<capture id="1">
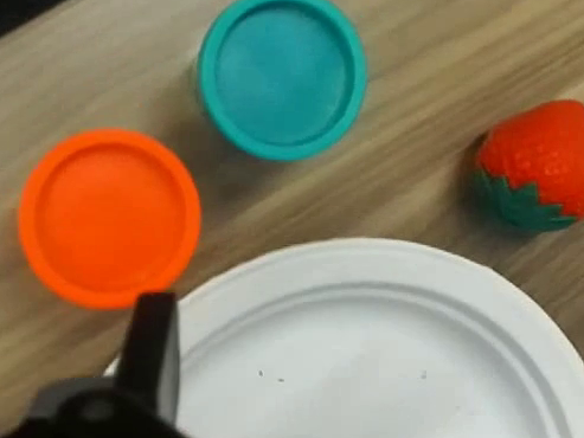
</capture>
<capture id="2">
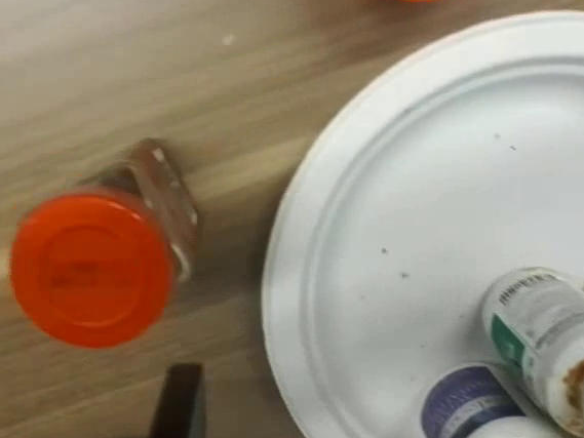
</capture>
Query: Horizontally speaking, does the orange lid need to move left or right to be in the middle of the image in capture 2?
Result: right
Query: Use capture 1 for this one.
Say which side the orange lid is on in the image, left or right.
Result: left
